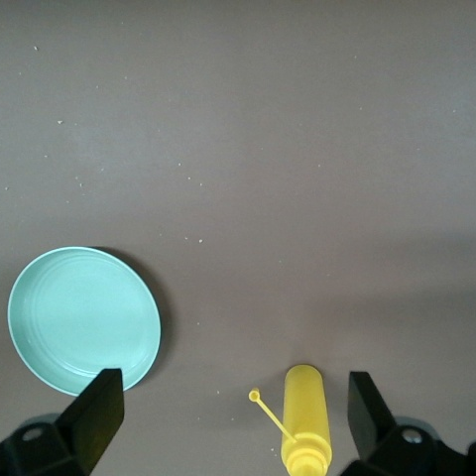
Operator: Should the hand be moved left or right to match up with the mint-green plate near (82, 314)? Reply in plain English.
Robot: In this image, the mint-green plate sits on the gripper's left.
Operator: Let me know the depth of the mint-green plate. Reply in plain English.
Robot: The distance from the camera to the mint-green plate comes out to 19.6 in.
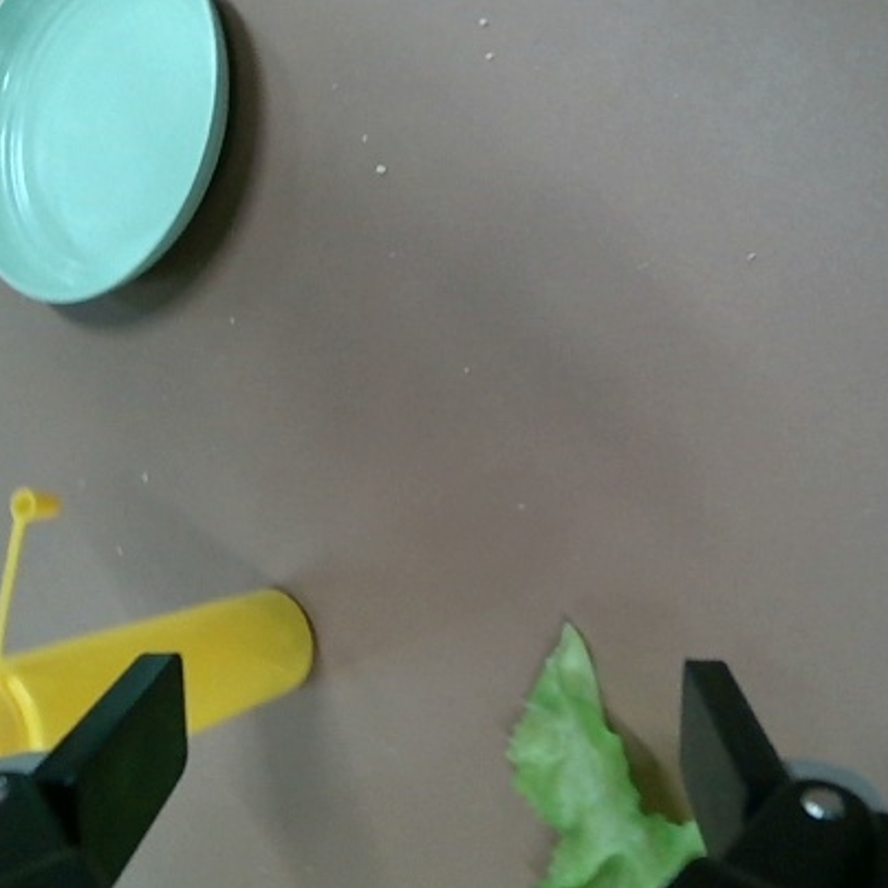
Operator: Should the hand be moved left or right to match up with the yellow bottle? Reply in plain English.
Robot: In this image, the yellow bottle sits on the gripper's left.
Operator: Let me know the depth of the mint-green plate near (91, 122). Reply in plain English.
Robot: The distance from the camera to the mint-green plate comes out to 18.3 in.
